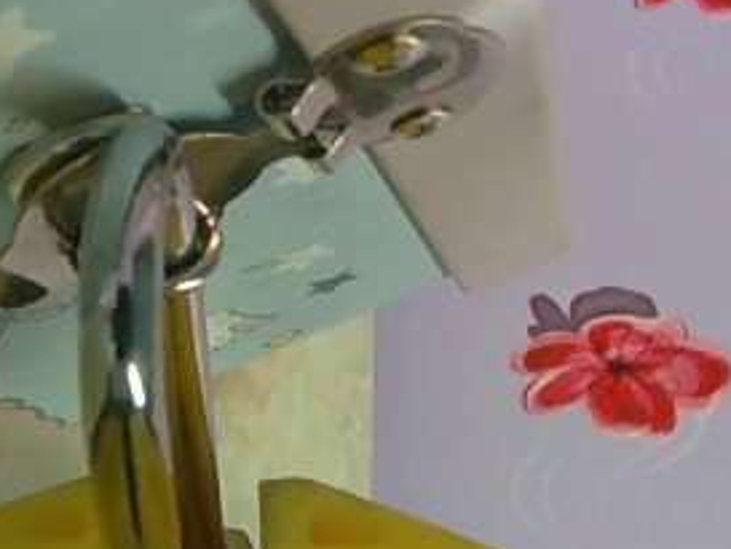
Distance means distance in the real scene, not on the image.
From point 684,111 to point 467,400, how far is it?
229mm

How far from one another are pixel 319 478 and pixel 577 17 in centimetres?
39.3

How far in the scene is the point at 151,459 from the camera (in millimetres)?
62

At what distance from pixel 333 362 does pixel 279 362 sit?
0.098 metres

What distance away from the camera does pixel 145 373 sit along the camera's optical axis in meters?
0.061

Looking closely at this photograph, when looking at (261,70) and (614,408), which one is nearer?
(261,70)

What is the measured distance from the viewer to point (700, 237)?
0.676 meters

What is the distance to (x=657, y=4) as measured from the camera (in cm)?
71.9

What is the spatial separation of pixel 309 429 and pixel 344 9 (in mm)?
417

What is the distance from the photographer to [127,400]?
61 millimetres

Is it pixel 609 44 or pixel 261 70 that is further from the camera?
pixel 609 44

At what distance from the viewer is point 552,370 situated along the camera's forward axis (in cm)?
66.8

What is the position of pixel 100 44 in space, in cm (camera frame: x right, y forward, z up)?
(-1.6, 6.1, 1.4)

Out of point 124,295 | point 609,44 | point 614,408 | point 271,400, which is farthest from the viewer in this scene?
point 609,44

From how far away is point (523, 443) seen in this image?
25.98 inches

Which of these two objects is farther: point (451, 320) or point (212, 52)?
point (451, 320)

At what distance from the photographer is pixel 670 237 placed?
0.678 metres

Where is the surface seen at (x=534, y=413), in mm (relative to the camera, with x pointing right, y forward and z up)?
(97, 663, -80)

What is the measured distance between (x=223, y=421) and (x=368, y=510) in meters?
0.277

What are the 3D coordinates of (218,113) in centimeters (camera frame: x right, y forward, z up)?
(-1.0, 7.3, 1.1)

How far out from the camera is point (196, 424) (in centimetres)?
7.9

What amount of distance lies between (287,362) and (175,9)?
0.385 metres

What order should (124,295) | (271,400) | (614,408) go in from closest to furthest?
(124,295), (271,400), (614,408)
